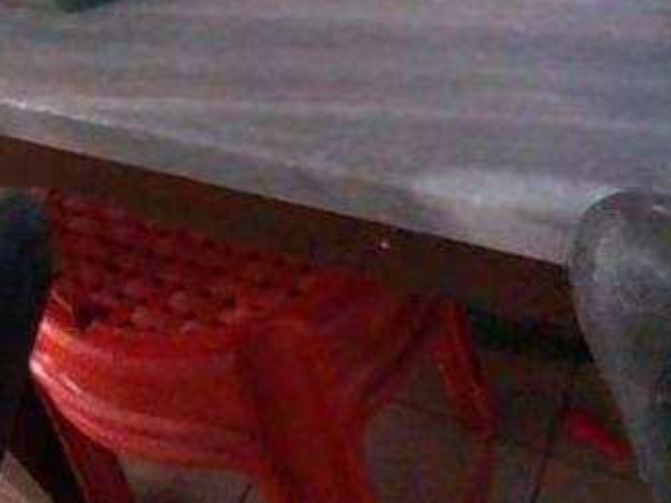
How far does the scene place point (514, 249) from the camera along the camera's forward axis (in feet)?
0.610

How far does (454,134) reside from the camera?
0.636ft

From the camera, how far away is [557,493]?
0.813 meters

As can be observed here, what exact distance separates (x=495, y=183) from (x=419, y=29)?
0.060m

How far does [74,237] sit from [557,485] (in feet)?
1.703

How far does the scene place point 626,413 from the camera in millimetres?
91

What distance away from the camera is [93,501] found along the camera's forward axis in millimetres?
751

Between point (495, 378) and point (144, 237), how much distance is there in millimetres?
463

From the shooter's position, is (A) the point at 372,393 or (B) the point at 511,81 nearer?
(B) the point at 511,81

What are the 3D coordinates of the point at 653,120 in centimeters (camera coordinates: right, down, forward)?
(6.9, -2.9, 18.7)

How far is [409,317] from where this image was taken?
1.629 feet

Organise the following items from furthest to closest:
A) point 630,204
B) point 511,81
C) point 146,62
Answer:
point 146,62 → point 511,81 → point 630,204

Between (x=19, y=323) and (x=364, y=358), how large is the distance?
0.403 metres

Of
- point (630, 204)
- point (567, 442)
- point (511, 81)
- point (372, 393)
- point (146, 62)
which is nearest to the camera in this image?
point (630, 204)

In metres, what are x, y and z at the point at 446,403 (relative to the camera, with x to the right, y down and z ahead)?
(0.108, 0.149, 0.853)

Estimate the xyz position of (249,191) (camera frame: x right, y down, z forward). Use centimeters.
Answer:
(-2.2, -1.5, 21.2)

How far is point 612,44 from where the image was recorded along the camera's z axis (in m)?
0.206

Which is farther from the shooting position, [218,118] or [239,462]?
[239,462]

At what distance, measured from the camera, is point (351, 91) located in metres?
0.209

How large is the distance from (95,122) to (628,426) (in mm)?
169

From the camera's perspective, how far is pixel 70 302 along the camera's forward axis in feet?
1.656

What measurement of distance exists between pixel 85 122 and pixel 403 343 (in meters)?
0.312

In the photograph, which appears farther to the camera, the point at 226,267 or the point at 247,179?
the point at 226,267
